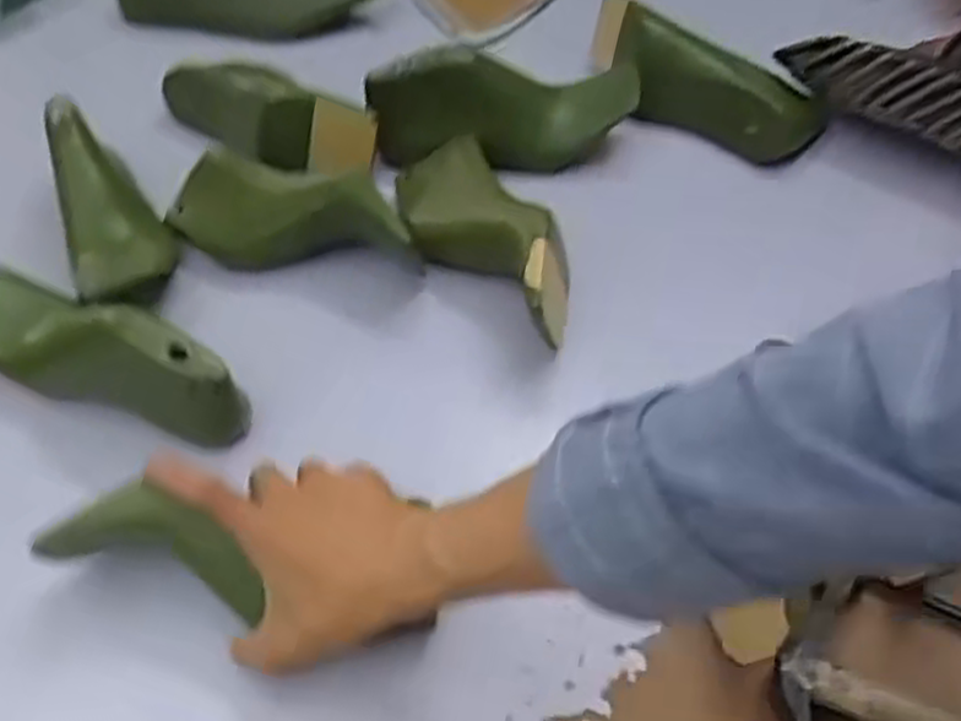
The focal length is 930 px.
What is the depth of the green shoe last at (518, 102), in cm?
75.4
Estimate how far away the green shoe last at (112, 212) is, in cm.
69.9
